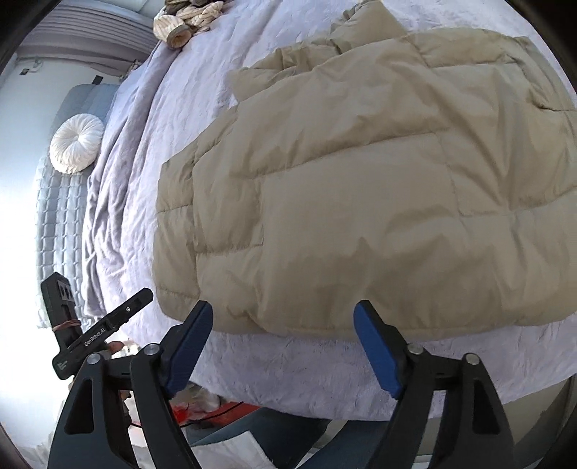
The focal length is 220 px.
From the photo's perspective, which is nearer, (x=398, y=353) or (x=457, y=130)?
(x=398, y=353)

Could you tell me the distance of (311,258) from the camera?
14.4 centimetres

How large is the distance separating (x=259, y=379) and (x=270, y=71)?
0.376 m

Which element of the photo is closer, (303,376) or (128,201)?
(303,376)

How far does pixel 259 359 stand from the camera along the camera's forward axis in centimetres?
23.7

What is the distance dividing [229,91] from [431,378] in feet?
1.406

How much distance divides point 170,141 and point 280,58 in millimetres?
360

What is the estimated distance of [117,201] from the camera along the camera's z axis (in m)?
0.588

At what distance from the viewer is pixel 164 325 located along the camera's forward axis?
407 mm

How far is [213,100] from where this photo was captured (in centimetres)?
33.9

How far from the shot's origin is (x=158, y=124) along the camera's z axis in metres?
0.506

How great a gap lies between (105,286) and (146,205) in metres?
0.417

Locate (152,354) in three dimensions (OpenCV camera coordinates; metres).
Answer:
(-0.045, 0.038, 0.061)

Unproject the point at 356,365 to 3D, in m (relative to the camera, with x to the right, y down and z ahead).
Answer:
(0.067, 0.108, 0.173)

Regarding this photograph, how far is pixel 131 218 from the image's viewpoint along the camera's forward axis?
55.9 cm

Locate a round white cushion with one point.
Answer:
(76, 143)

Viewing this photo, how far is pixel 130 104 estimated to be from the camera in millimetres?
657

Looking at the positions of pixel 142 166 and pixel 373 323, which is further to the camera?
pixel 142 166
